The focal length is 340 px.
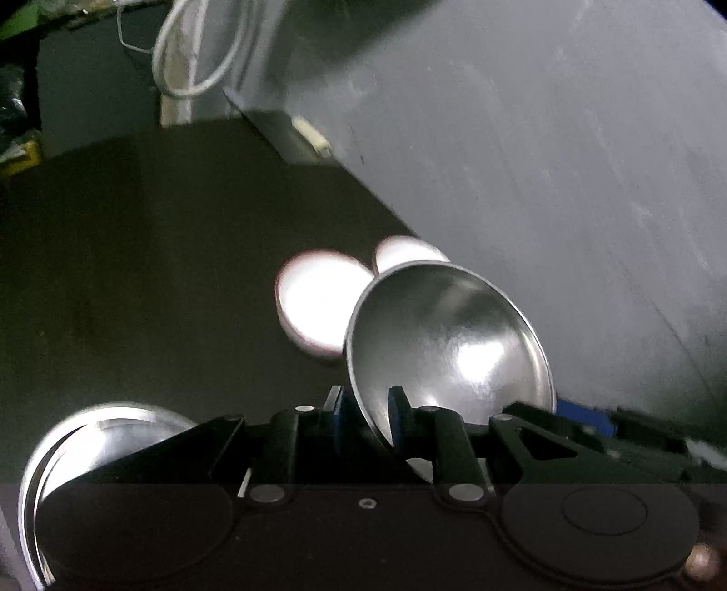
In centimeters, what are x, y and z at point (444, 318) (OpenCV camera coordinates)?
(4.5, 0.4, 19.4)

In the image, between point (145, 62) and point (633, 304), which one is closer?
point (633, 304)

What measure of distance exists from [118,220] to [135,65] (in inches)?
32.75

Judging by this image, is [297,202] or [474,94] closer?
[474,94]

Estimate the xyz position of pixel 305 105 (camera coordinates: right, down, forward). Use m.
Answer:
(-0.096, -0.318, 0.447)

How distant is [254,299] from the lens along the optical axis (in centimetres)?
26.2

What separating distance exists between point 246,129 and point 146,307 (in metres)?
0.332

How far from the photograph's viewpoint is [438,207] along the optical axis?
0.356m

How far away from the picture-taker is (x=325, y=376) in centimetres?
24.4

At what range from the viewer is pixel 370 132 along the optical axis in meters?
0.383

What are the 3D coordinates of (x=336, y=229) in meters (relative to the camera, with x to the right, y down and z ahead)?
(-0.033, -0.086, 0.346)

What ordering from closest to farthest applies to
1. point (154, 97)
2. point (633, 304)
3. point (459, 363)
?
point (459, 363), point (633, 304), point (154, 97)

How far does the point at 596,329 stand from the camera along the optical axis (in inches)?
10.51

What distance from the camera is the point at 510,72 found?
23.5 centimetres

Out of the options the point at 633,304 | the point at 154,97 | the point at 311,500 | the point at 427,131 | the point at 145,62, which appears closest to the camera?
the point at 311,500

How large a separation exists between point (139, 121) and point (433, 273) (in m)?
1.116

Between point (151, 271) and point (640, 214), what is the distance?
0.411 m

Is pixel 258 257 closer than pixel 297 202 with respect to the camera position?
Yes

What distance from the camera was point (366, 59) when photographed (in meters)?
0.338

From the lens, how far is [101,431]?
13.7 centimetres

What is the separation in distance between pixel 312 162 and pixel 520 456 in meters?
0.430

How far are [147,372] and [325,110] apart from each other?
0.410 m

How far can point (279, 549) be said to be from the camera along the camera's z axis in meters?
0.042
